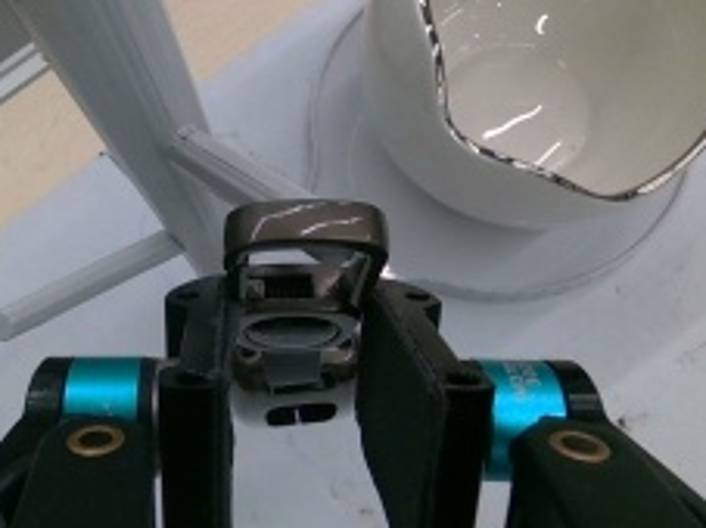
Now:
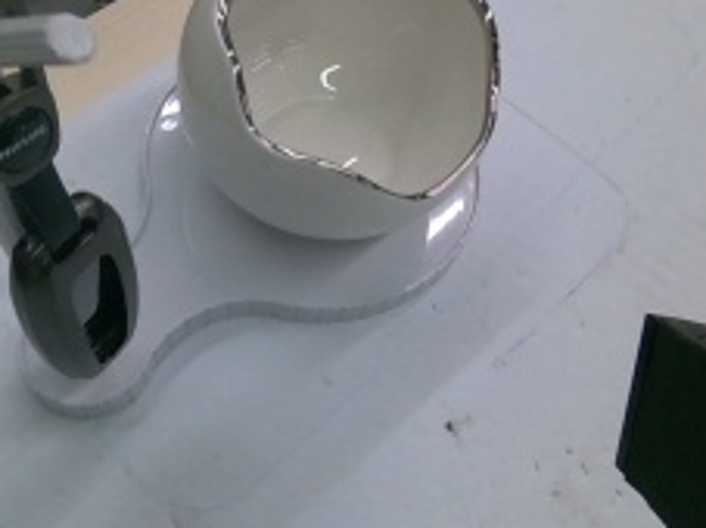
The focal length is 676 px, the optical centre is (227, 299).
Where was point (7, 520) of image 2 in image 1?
hidden
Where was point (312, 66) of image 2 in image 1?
[515, 14]
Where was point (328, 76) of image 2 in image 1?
[533, 25]
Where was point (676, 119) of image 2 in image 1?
out of view
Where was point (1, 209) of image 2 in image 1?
[204, 253]
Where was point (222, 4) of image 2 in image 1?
out of view
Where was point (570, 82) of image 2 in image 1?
out of view
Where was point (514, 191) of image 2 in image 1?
out of view
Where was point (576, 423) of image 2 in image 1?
out of view
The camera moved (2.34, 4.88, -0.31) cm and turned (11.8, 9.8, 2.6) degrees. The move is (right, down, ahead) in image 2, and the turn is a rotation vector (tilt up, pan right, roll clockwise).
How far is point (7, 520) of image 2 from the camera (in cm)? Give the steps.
Same point in image 1: hidden, so can't triangulate
Estimated depth ≈ 26.8 cm
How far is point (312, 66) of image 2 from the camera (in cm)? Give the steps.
Same point in image 1: (515, 14)
Lens distortion: small
Corrected for the turn = (515, 14) rotated by (-11.8, -9.8, -2.6) degrees = (365, 169)
Parallax in y = 169 - 66 = 103 px
Pixels from centre = 169 - 299 = -130 px
Depth = (focal length × move down - pixels from centre × move ahead) / parallax = (676 × 4.88 - (-130) × (-0.31)) / 103 = (3298.88 - 40.3) / 103 = 3258.58 / 103 = 31.6 cm
